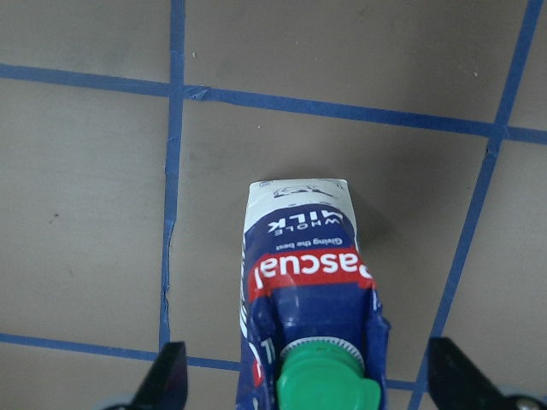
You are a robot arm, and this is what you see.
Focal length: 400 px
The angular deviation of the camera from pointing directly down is 19 deg.
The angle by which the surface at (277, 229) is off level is 89 deg.
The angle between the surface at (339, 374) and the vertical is 72 deg.
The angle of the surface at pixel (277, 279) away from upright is 45 deg.
